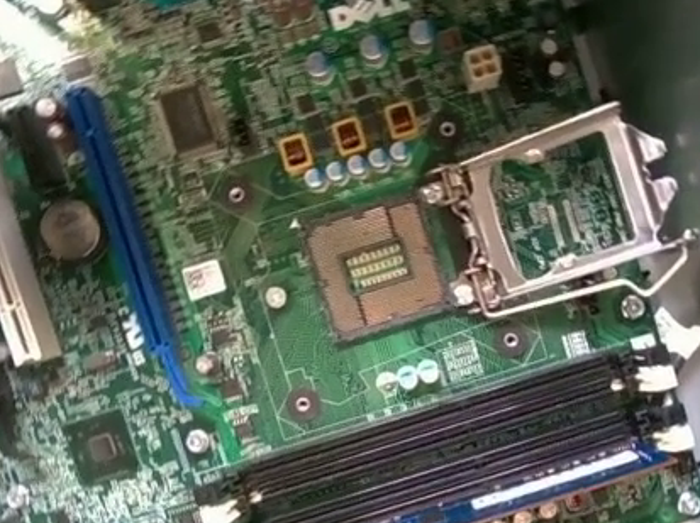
To group a napkin with the ram, which side of the photo, left or right, should it be placed on?
1: left
2: right
2

Sweeping your eyes across from the right edge, would the ram be seen before or after the midpoint?
1: before
2: after
1

If a gradient fades the image to black at its top edge, which of the open CPU socket or the ram would be dimmed more?
1: the open CPU socket
2: the ram
1

